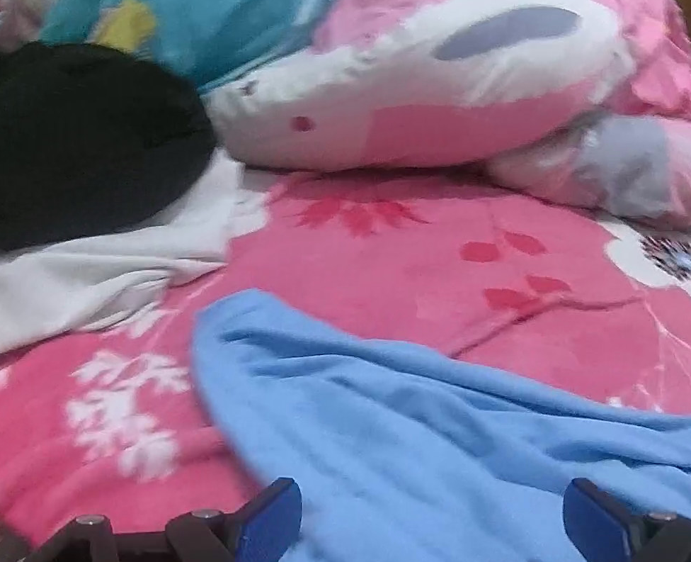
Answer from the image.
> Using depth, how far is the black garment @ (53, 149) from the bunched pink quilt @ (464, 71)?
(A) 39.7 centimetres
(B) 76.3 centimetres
A
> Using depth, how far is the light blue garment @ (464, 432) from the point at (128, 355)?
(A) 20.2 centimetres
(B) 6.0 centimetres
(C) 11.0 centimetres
A
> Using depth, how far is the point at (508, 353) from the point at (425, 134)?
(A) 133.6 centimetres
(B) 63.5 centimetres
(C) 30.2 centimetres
C
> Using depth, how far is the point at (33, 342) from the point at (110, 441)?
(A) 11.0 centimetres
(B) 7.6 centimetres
A
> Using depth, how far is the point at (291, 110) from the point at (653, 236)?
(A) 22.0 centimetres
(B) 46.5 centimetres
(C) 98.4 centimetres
B
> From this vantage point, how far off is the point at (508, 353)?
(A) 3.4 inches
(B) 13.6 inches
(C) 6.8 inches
B
